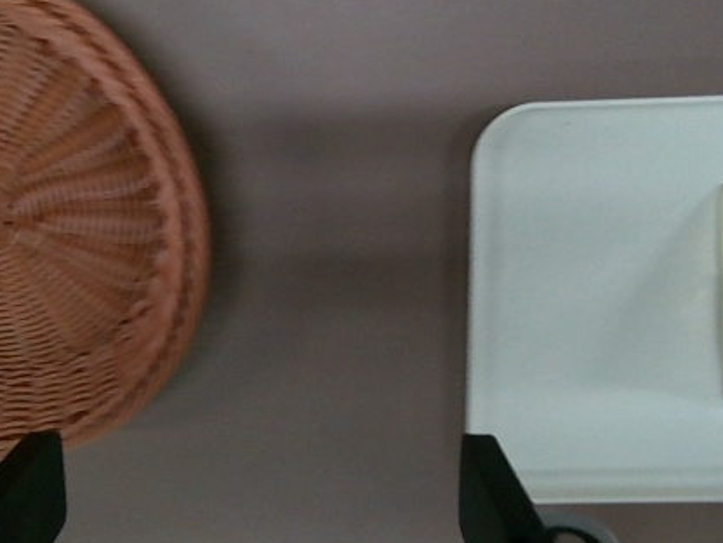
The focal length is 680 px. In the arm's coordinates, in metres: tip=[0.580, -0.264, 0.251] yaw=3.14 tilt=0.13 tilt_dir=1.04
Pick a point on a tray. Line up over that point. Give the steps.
Tray: at (591, 305)
Where the gripper would land: (321, 198)
Offset right in the picture ≈ 0.166 m
Offset up in the picture ≈ -0.068 m
Picture right, in the arm's axes = (cos(yaw), sin(yaw)) = (cos(3.14), sin(3.14)) = (-1.000, 0.002)
Picture up, in the arm's axes = (-sin(yaw), cos(yaw)) = (-0.002, -1.000)
Move = offset right × picture right + offset up × picture up = 0.166 × (-1.000, 0.002) + (-0.068) × (-0.002, -1.000) = (-0.166, 0.068) m
Target = tip + move = (0.580, -0.264) + (-0.166, 0.068) = (0.414, -0.196) m
Distance to move = √((-0.166)² + 0.068²) = 0.179 m
Already lined up (within 0.02 m)? 0.179 ≥ 0.02, so no
